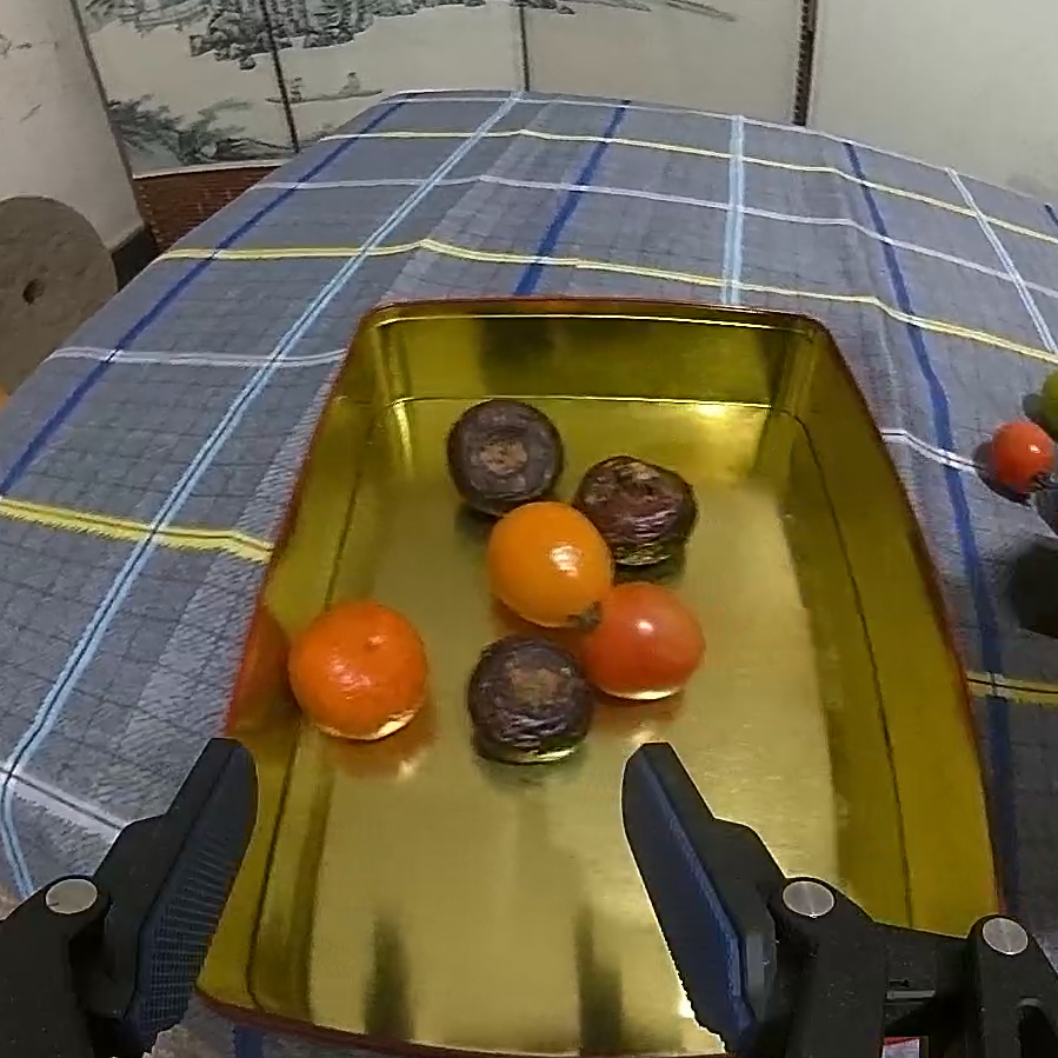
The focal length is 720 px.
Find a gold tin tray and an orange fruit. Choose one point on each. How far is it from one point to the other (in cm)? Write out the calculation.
Gold tin tray: pixel (423, 896), depth: about 17.3 cm
Orange fruit: pixel (358, 661), depth: about 18.3 cm
Gap in the image plane: about 6.3 cm
Depth gap = 18.3 - 17.3 = 1.0 cm
Total distance = sqrt(gap in the image plane^2 + depth gap^2) = sqrt(6.3^2 + 1.0^2) = 6.4 cm
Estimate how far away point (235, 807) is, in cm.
10.2
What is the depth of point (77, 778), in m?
0.201
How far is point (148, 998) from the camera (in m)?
0.063
